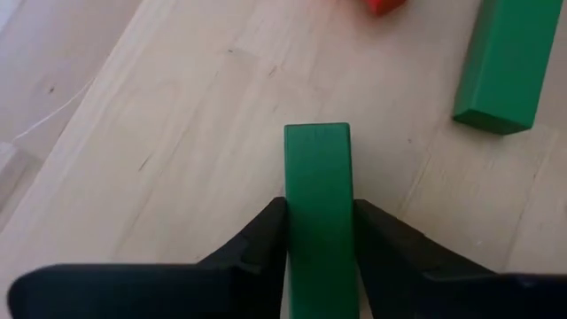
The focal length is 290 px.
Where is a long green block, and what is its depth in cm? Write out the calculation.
Location: (323, 296)
Edge pixels: (289, 223), (351, 220)
Size in the image = √((351 − 289)² + (223 − 220)²) = 62 px
Real size ≈ 2.0 cm
Distance from the camera = focal length × real size ÷ size in the image = 290 × 2.0 ÷ 62 = 9.4 cm
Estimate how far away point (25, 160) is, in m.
0.12
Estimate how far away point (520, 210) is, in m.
0.11
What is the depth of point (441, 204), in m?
0.11
